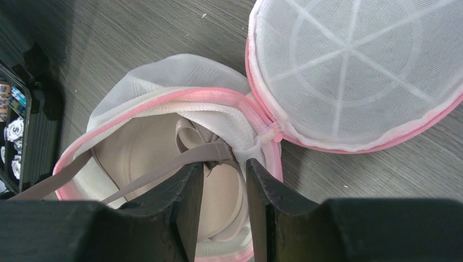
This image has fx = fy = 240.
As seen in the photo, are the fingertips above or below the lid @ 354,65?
Below.

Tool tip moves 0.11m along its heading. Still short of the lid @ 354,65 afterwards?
No.

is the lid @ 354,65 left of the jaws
No.

